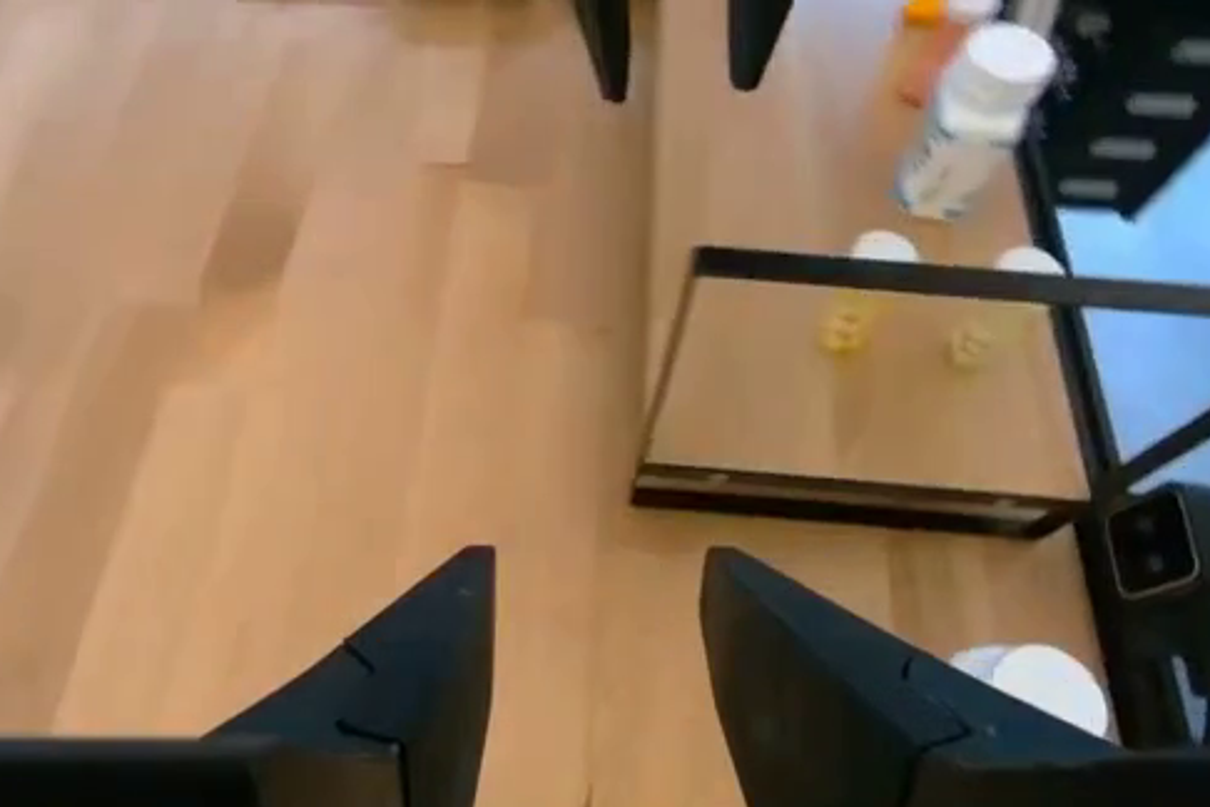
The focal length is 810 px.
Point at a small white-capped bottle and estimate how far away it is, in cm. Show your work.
Position in the image: (999, 70)
Edge pixels: (933, 103), (1015, 144)
Apparent size = √((1015 - 933)² + (144 - 103)²) = 92 px
Physical size ≈ 4.2 cm
Depth = focal length · physical size / apparent size = 810 · 4.2 / 92 = 37.0 cm
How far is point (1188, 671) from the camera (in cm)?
34.5
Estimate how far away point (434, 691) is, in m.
0.070
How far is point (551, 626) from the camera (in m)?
0.375
